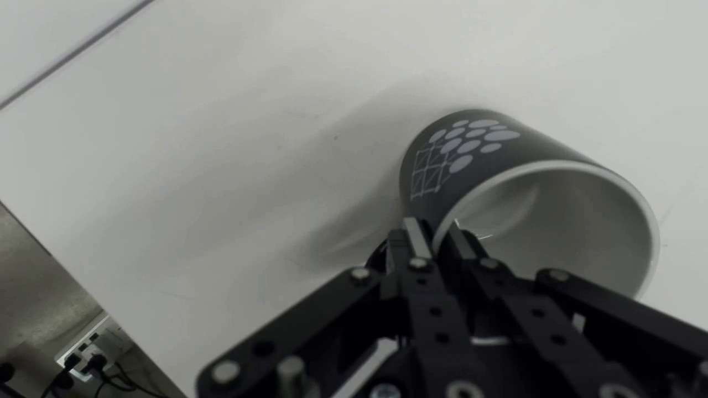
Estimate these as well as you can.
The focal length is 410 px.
**Depth reading at the cup at (497, 148)?
(A) 16.0 cm
(B) 7.6 cm**
A

**Okay, the surface at (661, 228) versus the surface at (35, 103): which one's closer to the camera?
(A) the surface at (661, 228)
(B) the surface at (35, 103)**
B

**Camera distance of the surface at (201, 237)?
(A) 25.6 cm
(B) 8.7 cm
(C) 15.0 cm**
A

**Compare the surface at (42, 175) with the surface at (689, 268): which one is closer to the camera?
(A) the surface at (42, 175)
(B) the surface at (689, 268)**
A

**If I'm looking through this camera, how far away is the surface at (569, 38)?
(A) 47.0 cm
(B) 23.7 cm**
B

**The surface at (672, 124) closer than 40 cm to the lens?
(A) Yes
(B) No**
A

**How far from the cup at (497, 148) is the surface at (672, 124)?
(A) 17.5 cm
(B) 11.5 cm**
A

**Checking: how far is the surface at (42, 175) from the surface at (35, 103)?
(A) 2.6 cm
(B) 4.1 cm**
B

